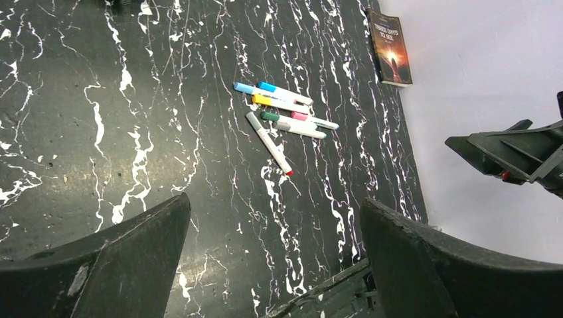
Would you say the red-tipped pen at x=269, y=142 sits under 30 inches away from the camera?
Yes
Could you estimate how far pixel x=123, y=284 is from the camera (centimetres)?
~8.5 centimetres
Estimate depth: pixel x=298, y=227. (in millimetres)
~482 millimetres
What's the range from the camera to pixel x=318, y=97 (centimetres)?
~57.7 centimetres
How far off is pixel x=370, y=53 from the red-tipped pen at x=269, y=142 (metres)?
~0.460 metres
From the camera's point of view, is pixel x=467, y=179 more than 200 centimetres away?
No
